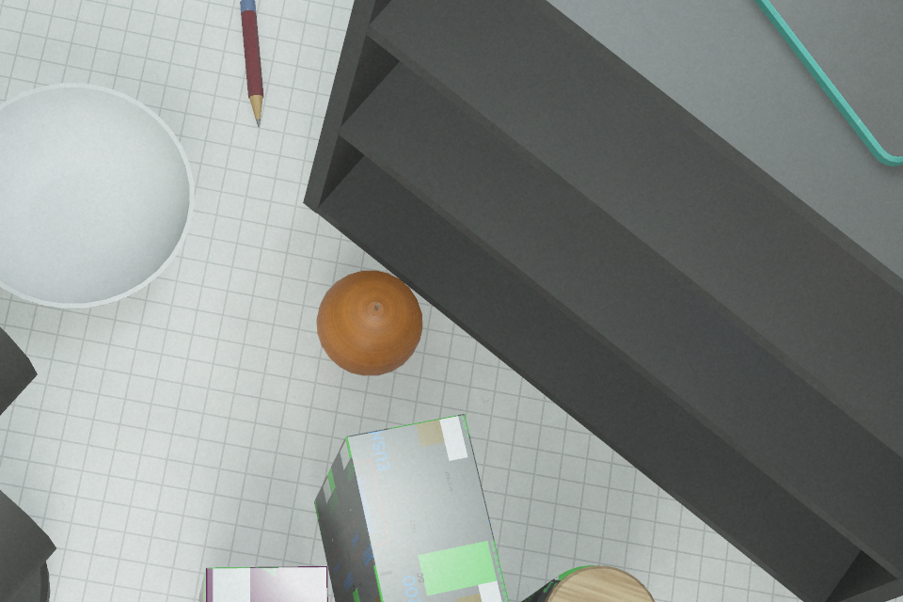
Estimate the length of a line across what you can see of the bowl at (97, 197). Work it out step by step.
Actual size: about 14.4 cm
Edges: (97, 86), (97, 306)
Size in pixels = 306 - 86 = 220 px
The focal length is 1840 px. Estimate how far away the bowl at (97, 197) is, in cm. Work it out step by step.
Depth = focal length * actual size / size in pixels = 1840 * 14.4 / 220 = 120.4 cm
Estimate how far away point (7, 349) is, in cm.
100.0
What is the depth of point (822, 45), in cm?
83.6
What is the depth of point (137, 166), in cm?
121.5
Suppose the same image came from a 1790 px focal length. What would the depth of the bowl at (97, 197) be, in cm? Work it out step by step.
Depth = focal length * actual size / size in pixels = 1790 * 14.4 / 220 = 117.2 cm
